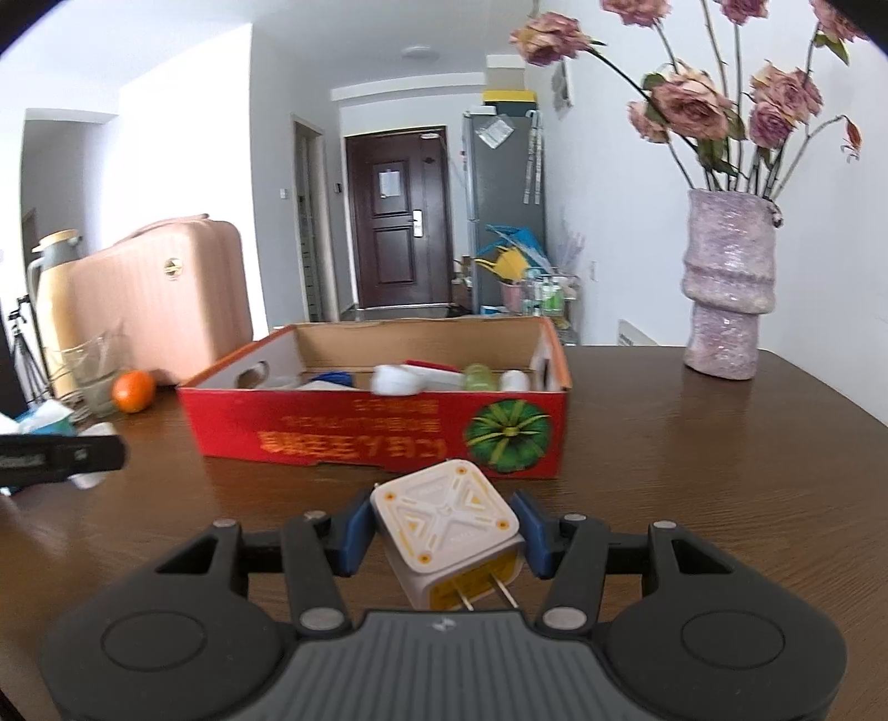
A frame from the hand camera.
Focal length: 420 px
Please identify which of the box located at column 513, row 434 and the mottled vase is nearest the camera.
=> The box
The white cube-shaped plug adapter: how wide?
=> Around 3.9 cm
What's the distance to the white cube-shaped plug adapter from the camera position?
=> Around 11.4 cm
